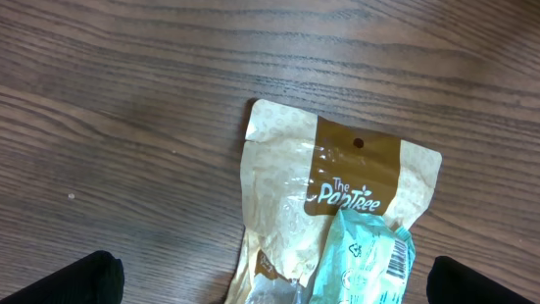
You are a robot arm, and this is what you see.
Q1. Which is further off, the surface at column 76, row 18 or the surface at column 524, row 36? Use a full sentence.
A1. Comparing the surface at column 524, row 36 and the surface at column 76, row 18, the more distant object is the surface at column 524, row 36.

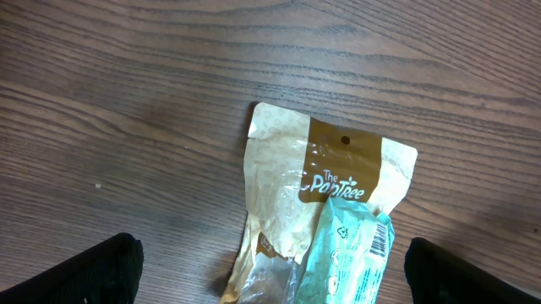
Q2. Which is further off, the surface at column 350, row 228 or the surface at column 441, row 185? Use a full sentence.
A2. Comparing the surface at column 441, row 185 and the surface at column 350, row 228, the more distant object is the surface at column 441, row 185.

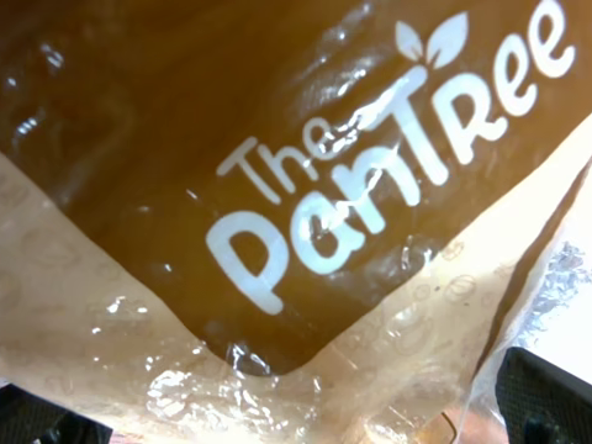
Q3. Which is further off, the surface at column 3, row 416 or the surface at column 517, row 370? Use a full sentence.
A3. Comparing the surface at column 517, row 370 and the surface at column 3, row 416, the more distant object is the surface at column 517, row 370.

